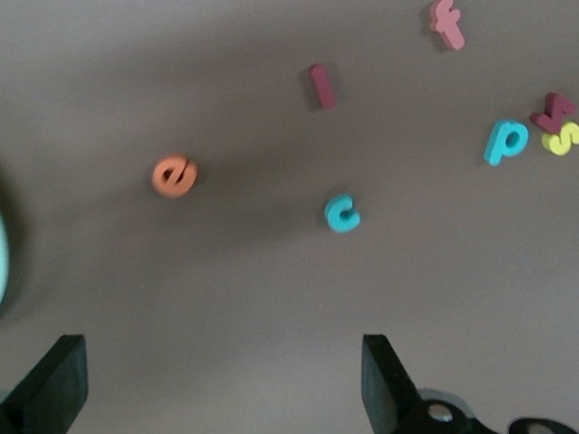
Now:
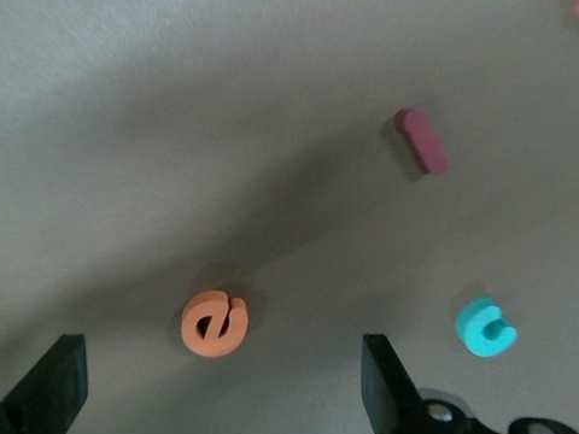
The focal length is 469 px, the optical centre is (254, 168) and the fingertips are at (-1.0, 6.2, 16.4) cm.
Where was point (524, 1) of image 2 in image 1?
[399, 13]
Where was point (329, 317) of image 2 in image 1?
[247, 187]
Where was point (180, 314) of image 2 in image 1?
[154, 164]
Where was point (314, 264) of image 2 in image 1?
[243, 151]
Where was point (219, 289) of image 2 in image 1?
[182, 154]
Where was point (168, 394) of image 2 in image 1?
[136, 216]
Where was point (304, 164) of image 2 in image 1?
[247, 87]
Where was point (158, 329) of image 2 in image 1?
[138, 172]
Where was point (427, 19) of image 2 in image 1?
[338, 12]
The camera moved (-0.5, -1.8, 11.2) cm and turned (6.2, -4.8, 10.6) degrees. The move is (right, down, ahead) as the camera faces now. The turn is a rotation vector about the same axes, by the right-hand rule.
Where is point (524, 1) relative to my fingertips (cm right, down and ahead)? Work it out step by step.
Same point in image 1: (399, 13)
Lens distortion: small
Without the rotation = (399, 13) rotated by (-6.2, 4.8, -10.6) degrees = (411, 37)
Parallax in x = 411 - 524 = -113 px
Pixels from centre = 411 - 254 = 157 px
Depth = (focal length * move right - pixels from centre * move ahead) / parallax = (469 * (-0.5) - 157 * 11.2) / (-113) = (-234.5 - 1758.4) / (-113) = -1992.9 / (-113) = 17.6 cm
Right of the camera = (x - centre x) * depth / focal length = (524 - 254) * 17.6 / 469 = 10.1 cm
Down from the camera = (y - centre y) * depth / focal length = (1 - 168) * 17.6 / 469 = -6.3 cm
From the fingertips = (right, down, depth) - fingertips = (10.1, -6.3, 17.6) - (-1.0, 6.2, 16.4) = (11.1, -12.5, 1.2) cm
Between the fingers? no
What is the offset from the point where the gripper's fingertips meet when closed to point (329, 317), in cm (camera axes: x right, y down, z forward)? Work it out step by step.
Same point in image 1: (247, 187)
Lens distortion: small
Without the rotation = (247, 187) rotated by (-6.2, 4.8, -10.6) degrees = (295, 235)
Parallax in y = 235 - 317 = -82 px
Pixels from centre = 235 - 168 = 67 px
Depth = (focal length * move down - pixels from centre * move ahead) / parallax = (469 * (-1.8) - 67 * 11.2) / (-82) = (-844.2 - 750.4) / (-82) = -1594.6 / (-82) = 19.4 cm
Right of the camera = (x - centre x) * depth / focal length = (329 - 254) * 19.4 / 469 = 3.1 cm
Down from the camera = (y - centre y) * depth / focal length = (317 - 168) * 19.4 / 469 = 6.2 cm
From the fingertips = (right, down, depth) - fingertips = (3.1, 6.2, 19.4) - (-1.0, 6.2, 16.4) = (4.1, 0.0, 3.0) cm
Between the fingers? no
